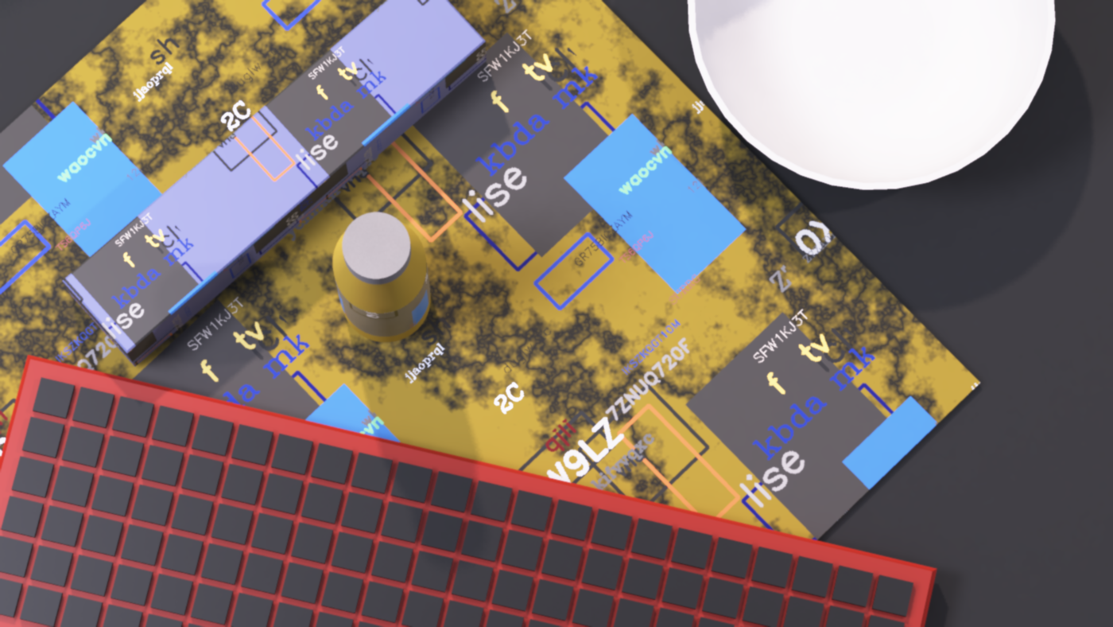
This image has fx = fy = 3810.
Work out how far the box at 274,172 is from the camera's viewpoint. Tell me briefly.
Roughly 1.77 m from the viewpoint.
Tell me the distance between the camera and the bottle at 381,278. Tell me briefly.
It's 1.67 m away.
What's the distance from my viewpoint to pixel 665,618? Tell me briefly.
Pixel 665,618 sits about 1.75 m away.
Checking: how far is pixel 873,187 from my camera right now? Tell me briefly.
It's roughly 1.76 m from the lens.
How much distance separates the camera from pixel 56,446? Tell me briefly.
Roughly 1.76 m.
